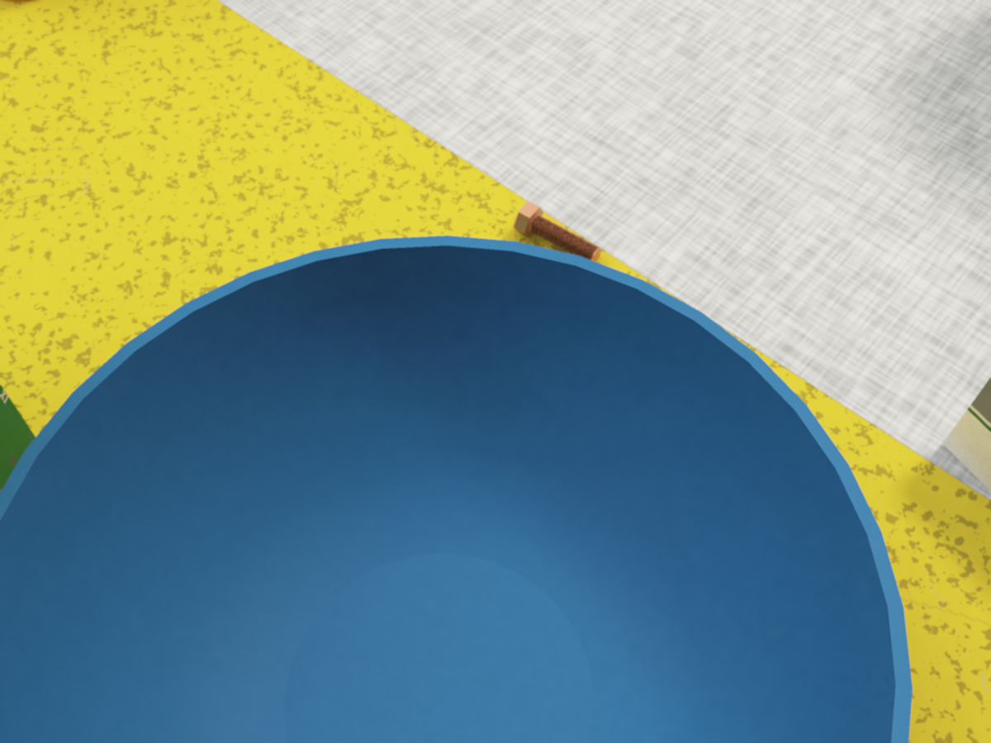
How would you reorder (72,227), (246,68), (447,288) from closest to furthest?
(447,288)
(72,227)
(246,68)

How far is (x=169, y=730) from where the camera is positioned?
0.242m

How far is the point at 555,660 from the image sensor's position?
10.41 inches

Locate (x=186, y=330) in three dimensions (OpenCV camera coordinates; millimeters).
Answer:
(-68, -9, 245)

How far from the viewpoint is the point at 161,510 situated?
0.254 m

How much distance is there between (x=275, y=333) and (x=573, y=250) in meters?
0.107

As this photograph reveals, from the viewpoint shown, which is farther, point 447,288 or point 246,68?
point 246,68

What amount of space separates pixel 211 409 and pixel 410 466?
52 mm

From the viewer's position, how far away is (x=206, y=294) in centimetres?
24.6

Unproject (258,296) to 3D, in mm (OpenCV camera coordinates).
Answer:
(-54, -17, 252)

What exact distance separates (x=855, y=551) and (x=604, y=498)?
0.070 meters

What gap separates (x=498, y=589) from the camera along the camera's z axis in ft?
0.898

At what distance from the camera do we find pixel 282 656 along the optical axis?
0.263m

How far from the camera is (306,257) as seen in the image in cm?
25.3

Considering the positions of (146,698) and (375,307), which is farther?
(375,307)

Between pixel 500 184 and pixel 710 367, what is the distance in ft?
0.421

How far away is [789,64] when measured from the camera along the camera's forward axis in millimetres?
385
